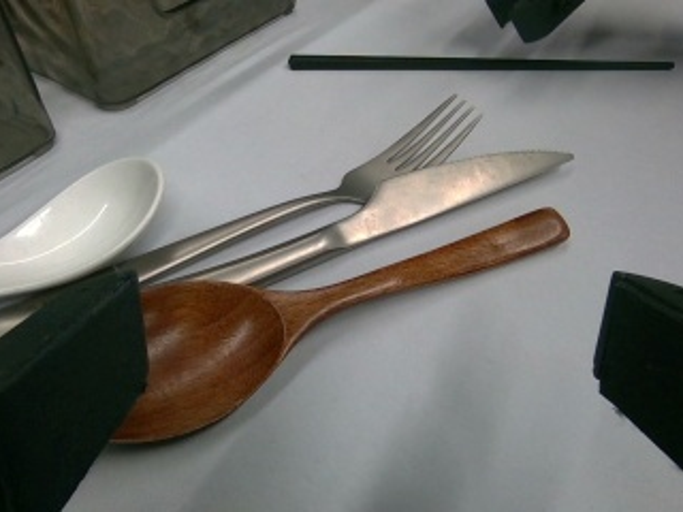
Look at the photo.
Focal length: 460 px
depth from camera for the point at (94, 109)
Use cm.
20.5 cm

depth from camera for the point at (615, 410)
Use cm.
14.2 cm

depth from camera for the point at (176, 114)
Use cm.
21.0 cm

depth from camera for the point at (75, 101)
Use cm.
20.8 cm

